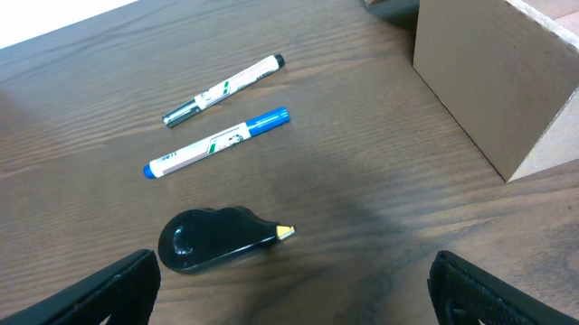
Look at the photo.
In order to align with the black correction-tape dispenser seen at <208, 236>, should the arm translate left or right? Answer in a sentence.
To grasp the black correction-tape dispenser seen at <208, 236>, the jaws have to slide left.
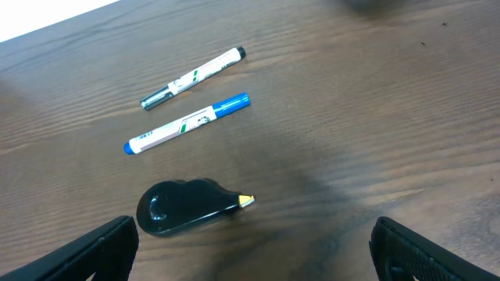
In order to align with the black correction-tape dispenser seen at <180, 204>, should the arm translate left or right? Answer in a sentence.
To grasp the black correction-tape dispenser seen at <180, 204>, the jaws have to slide left.
